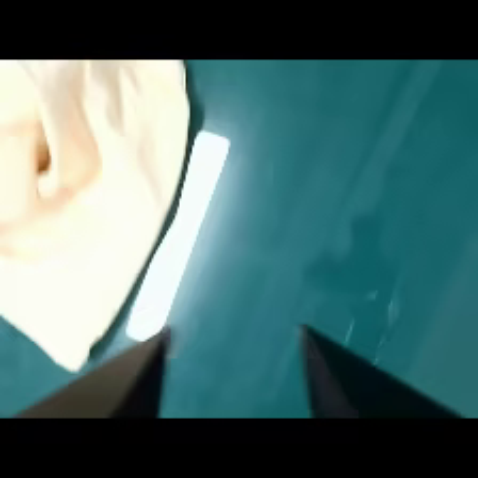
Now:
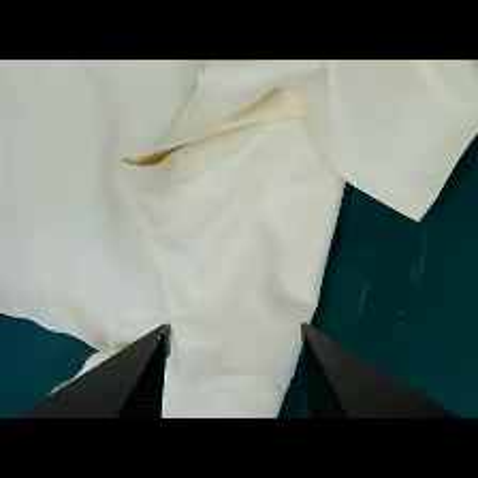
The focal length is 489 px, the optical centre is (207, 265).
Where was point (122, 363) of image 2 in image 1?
on the gripper
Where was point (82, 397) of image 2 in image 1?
on the gripper
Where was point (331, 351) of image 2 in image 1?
on the gripper
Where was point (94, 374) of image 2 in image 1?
on the gripper
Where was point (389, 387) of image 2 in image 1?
on the gripper
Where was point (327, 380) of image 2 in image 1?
on the gripper
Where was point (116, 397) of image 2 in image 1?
on the gripper
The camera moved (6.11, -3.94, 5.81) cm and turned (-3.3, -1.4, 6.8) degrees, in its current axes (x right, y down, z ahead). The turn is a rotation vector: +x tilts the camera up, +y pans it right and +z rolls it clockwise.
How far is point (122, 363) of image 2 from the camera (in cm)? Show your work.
In image 1: it moves with the camera, so can't triangulate
Estimated depth ~ 13.3 cm
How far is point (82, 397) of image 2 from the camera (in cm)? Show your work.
In image 1: it moves with the camera, so can't triangulate
Estimated depth ~ 11.3 cm
